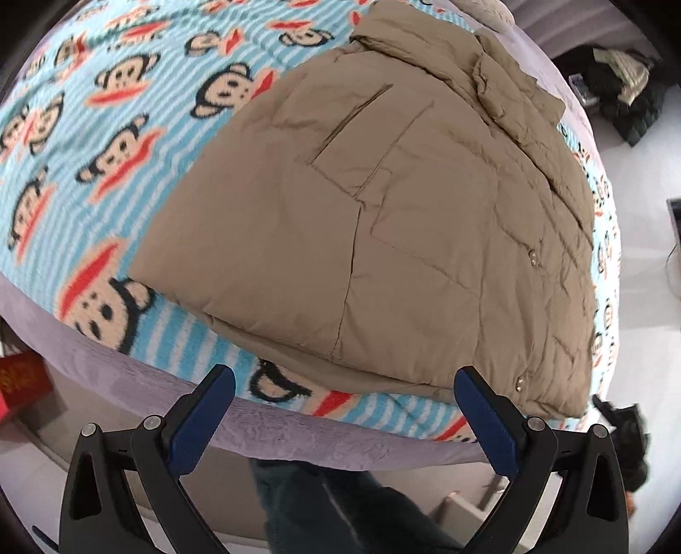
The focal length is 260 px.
What's the range from the camera to point x=162, y=369 (inches)? Round it. Number only.
=> 5
In terms of distance to the camera, which is greater: point x=357, y=160 or point x=201, y=179?
=> point x=357, y=160
quick q: point x=453, y=456 under 5.7 inches from the cam?
=> no
In three-dimensional space, how far apart are point x=201, y=179 and point x=266, y=274 (inches)? Round it. Number only.
=> 3
Find the distance between point x=259, y=292 and the camera. [inches] Round it. Number only.
=> 5
